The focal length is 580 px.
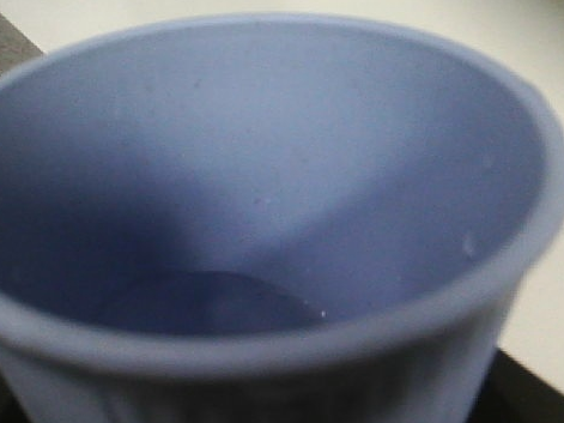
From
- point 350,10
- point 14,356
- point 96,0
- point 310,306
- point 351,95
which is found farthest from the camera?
point 96,0

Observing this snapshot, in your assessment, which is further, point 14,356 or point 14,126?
point 14,126

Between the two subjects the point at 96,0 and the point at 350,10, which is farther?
the point at 96,0

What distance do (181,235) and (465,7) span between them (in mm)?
272

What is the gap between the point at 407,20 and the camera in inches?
13.97

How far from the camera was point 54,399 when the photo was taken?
63 mm

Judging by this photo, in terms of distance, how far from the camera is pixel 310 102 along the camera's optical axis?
0.118 m

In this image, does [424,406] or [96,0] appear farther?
[96,0]

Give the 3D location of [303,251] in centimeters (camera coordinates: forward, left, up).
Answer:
(13.5, -0.5, -0.9)

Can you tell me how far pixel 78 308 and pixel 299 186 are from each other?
52 millimetres

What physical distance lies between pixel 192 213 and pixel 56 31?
1.450 feet

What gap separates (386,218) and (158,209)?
0.047 meters

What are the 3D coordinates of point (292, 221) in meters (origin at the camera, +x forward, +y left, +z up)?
(0.132, -0.002, -0.002)

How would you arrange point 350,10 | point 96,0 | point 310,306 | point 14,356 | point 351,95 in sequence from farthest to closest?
point 96,0, point 350,10, point 310,306, point 351,95, point 14,356

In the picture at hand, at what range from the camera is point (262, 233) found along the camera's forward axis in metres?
0.135

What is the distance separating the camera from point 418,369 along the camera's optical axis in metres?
0.064

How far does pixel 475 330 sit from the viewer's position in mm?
71

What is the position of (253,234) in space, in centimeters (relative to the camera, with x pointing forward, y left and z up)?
(13.5, 0.7, -0.5)

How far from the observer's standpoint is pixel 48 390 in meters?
0.063

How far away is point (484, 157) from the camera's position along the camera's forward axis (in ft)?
0.323

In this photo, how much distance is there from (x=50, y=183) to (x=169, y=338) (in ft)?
0.138

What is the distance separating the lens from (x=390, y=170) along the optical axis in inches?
4.53

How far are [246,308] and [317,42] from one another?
6.1cm
